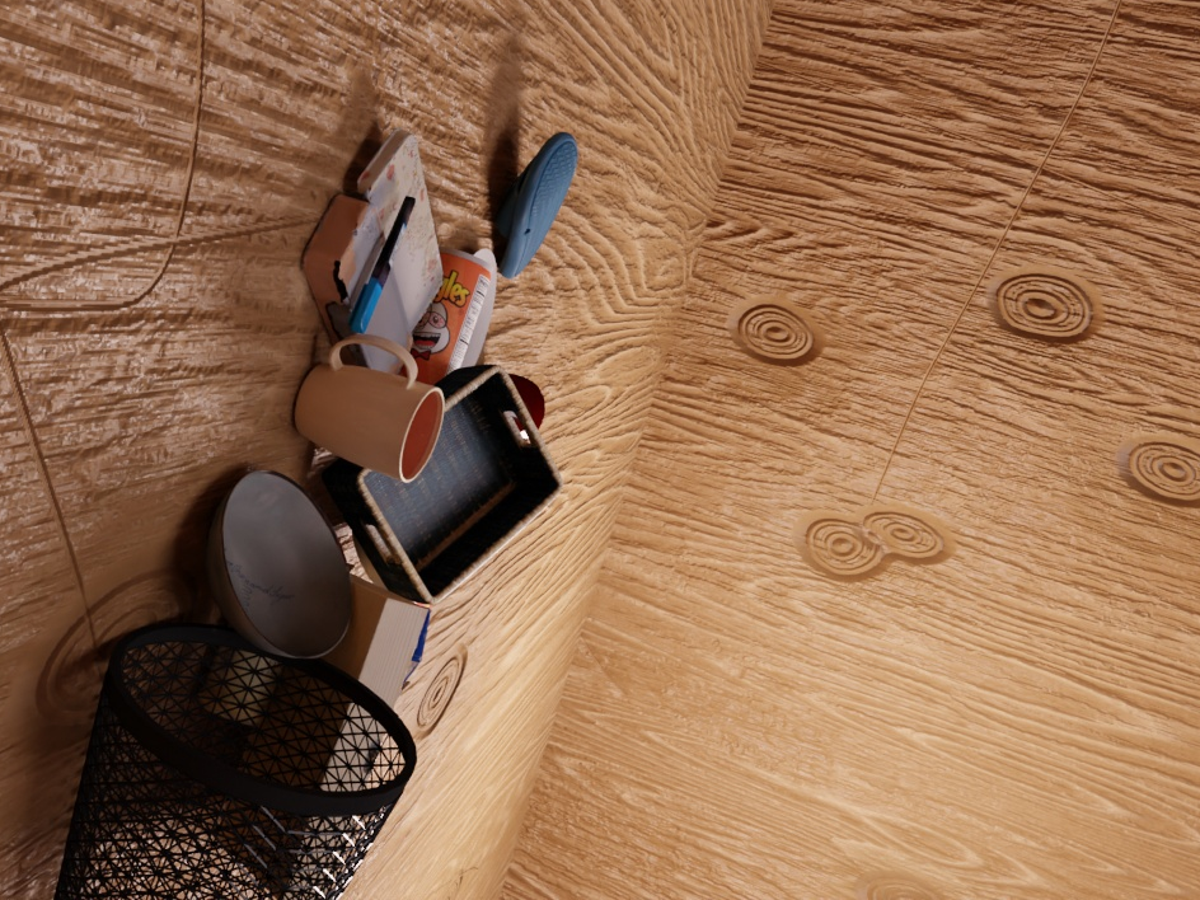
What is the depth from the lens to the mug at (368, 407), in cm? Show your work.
Edge pixels: (301, 381), (437, 440)
True span parallel to the image plane ≈ 12.0 cm
Apparent span = √((437 − 301)² + (440 − 381)²) = 148 px
Focal length ≈ 1170 px
Distance from the camera = focal length × true span ÷ apparent span = 1170 × 12.0 ÷ 148 = 94.9 cm
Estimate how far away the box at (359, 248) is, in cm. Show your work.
Edge pixels: (418, 142), (327, 336)
True span parallel to the image plane ≈ 18.0 cm
Apparent span = √((418 − 327)² + (336 − 142)²) = 214 px
Distance from the camera = focal length × true span ÷ apparent span = 1170 × 18.0 ÷ 214 = 98.4 cm
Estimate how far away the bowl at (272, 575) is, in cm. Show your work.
Edge pixels: (275, 472), (275, 655)
True span parallel to the image plane ≈ 13.9 cm
Apparent span = 655 − 472 = 183 px
Distance from the camera = focal length × true span ÷ apparent span = 1170 × 13.9 ÷ 183 = 88.9 cm
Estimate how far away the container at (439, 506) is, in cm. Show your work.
Edge pixels: (356, 554), (536, 421)
True span parallel to the image plane ≈ 20.4 cm
Apparent span = √((536 − 356)² + (554 − 421)²) = 224 px
Distance from the camera = focal length × true span ÷ apparent span = 1170 × 20.4 ÷ 224 = 106.6 cm
